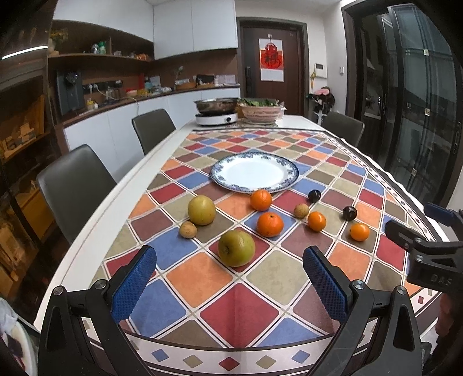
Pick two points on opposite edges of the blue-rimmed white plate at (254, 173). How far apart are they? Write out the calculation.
Real span ≈ 21.9 cm
Edge pixels: (209, 174), (299, 171)
Span in the image = √((299 - 209)² + (174 - 171)²) = 90 px
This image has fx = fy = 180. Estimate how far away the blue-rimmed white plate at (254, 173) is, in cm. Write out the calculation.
Distance = focal length · real span / span in the image = 180 · 21.9 / 90 = 43.8 cm
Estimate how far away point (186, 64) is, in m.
1.793
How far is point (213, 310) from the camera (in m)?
0.176
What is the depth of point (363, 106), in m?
1.415
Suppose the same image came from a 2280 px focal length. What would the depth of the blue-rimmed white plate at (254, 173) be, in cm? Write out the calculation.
Distance = focal length · real span / span in the image = 2280 · 21.9 / 90 = 554.8 cm
